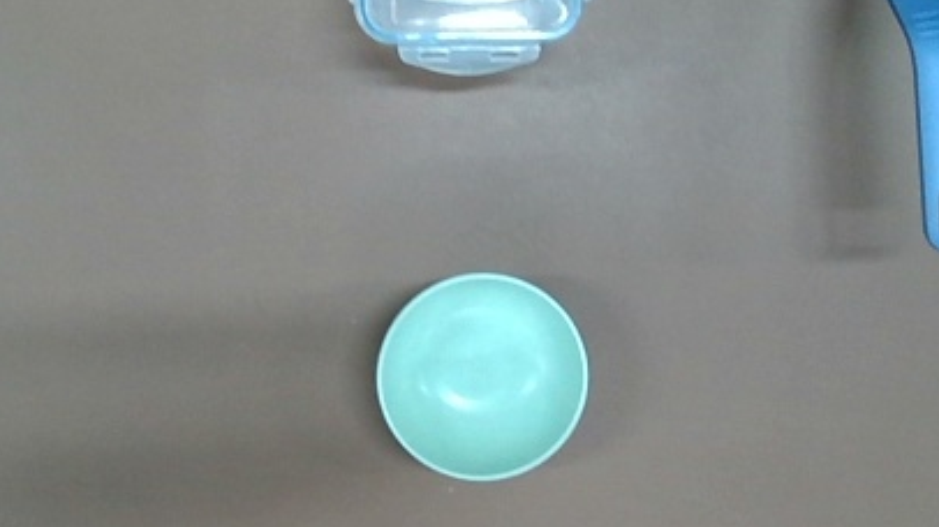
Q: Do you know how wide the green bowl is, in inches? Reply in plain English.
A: Just about 5.4 inches.
